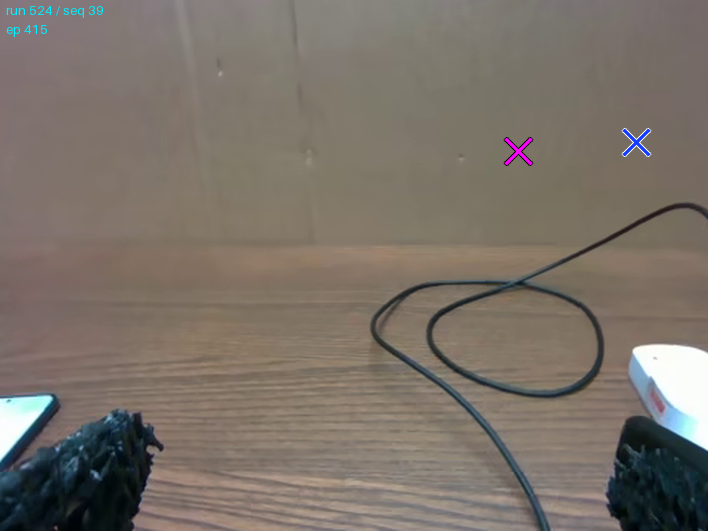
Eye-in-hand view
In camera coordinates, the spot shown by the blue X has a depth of 534 millimeters.
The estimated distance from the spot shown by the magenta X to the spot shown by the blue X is 135 millimeters.
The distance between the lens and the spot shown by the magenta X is 562 millimeters.
